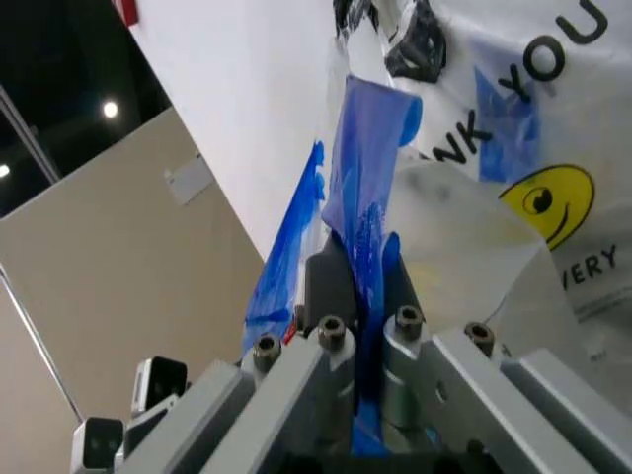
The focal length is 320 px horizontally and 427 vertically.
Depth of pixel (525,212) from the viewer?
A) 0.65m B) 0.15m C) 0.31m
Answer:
C) 0.31m
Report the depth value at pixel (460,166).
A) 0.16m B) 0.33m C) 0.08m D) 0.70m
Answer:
B) 0.33m
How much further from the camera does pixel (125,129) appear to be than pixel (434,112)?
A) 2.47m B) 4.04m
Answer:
B) 4.04m
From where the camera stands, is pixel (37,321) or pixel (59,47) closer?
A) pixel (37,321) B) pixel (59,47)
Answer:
A) pixel (37,321)
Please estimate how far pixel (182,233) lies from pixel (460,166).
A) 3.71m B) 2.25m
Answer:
B) 2.25m
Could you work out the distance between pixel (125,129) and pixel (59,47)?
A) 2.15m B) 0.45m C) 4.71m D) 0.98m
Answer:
D) 0.98m
